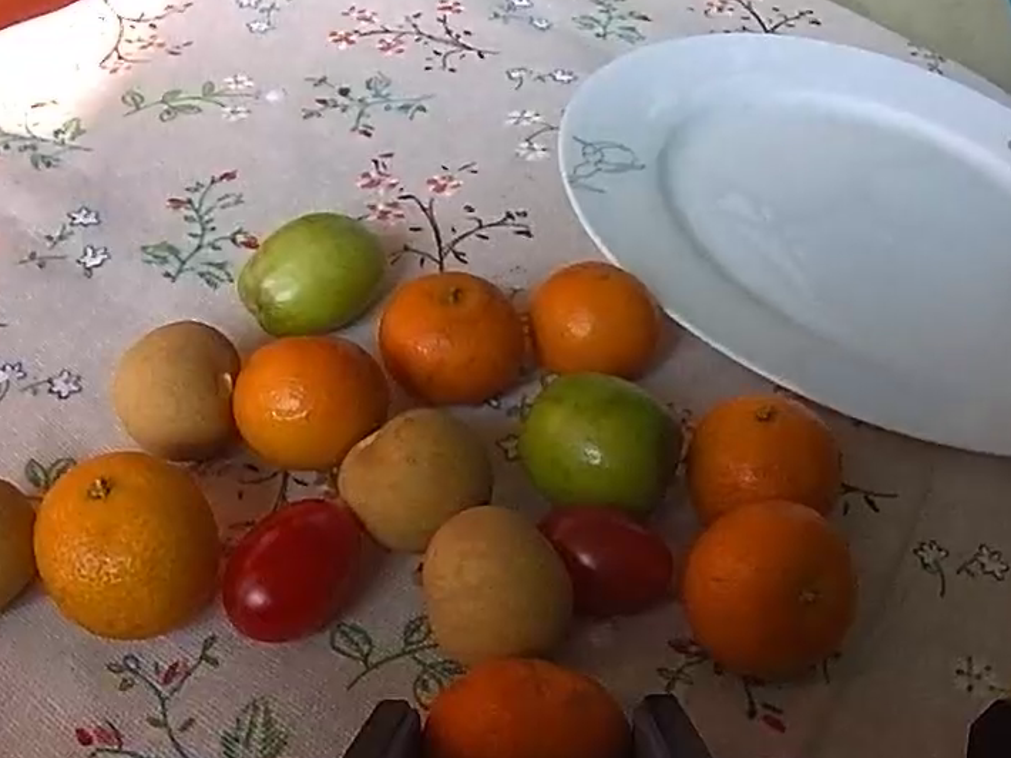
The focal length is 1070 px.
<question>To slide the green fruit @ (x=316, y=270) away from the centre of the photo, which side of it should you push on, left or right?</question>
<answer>Right</answer>
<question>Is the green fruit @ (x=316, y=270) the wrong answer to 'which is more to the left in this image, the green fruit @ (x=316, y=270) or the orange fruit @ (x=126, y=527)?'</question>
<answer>Yes</answer>
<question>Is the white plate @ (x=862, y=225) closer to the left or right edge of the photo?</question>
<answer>Right</answer>
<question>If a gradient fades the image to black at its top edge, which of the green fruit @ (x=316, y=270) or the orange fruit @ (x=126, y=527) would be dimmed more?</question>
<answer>The green fruit</answer>
